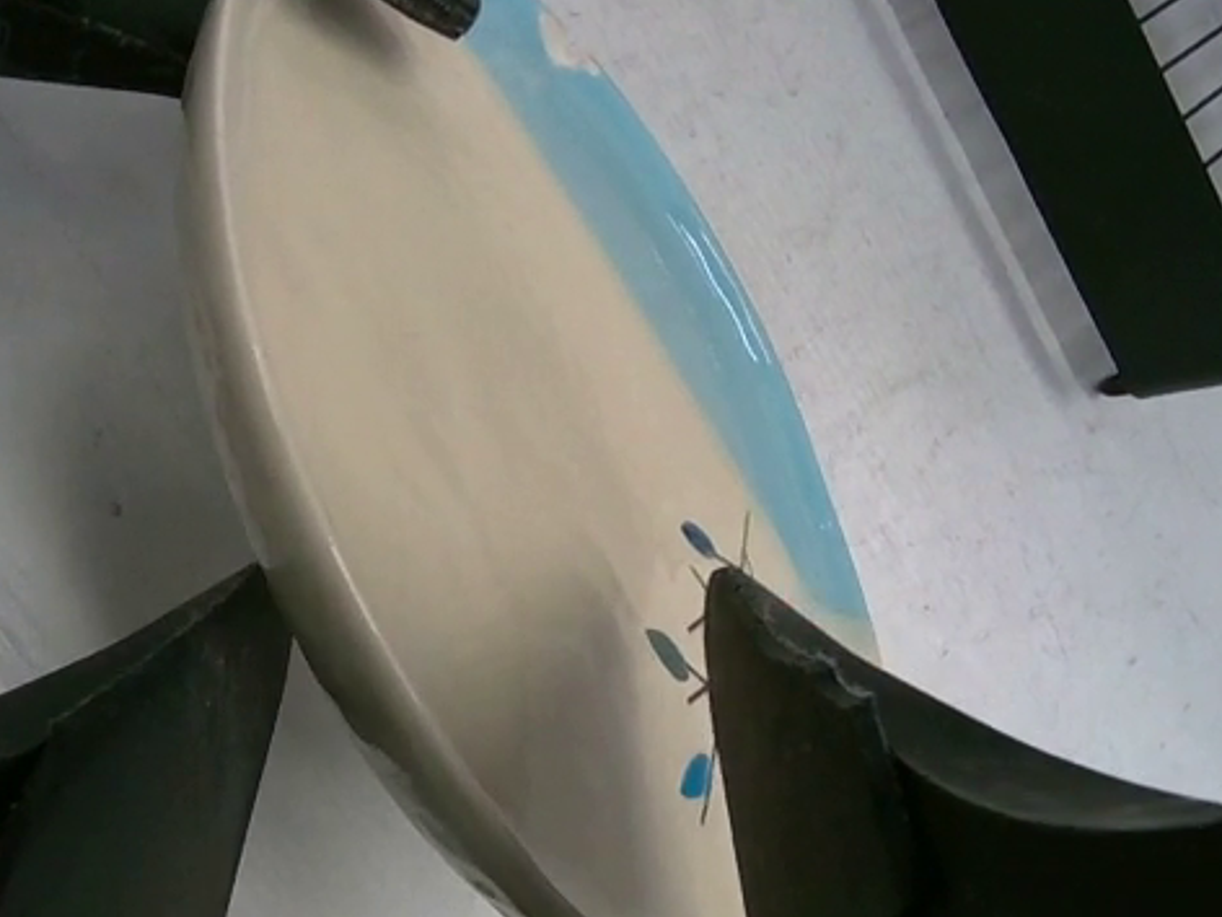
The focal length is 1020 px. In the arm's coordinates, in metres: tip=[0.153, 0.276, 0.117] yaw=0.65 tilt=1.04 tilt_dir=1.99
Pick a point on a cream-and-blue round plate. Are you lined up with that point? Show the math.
Cream-and-blue round plate: pixel (498, 392)
Where the gripper would land, going straight down: (494, 591)
Offset right in the image: about -0.002 m
Offset up in the image: about 0.029 m
Image right, in the arm's axes = (cos(yaw), sin(yaw)) = (cos(0.65), sin(0.65)) = (0.796, 0.605)
Image up, in the arm's axes = (-sin(yaw), cos(yaw)) = (-0.605, 0.796)
Move = offset right * image right + offset up * image up = -0.002 * (0.796, 0.605) + 0.029 * (-0.605, 0.796) = (-0.019, 0.022) m
New position = tip + move = (0.153, 0.276) + (-0.019, 0.022) = (0.134, 0.298) m
Distance to move = sqrt((-0.019)^2 + 0.022^2) = 0.029 m
Lined up (within 0.02 m)? 0.029 >= 0.02, so no
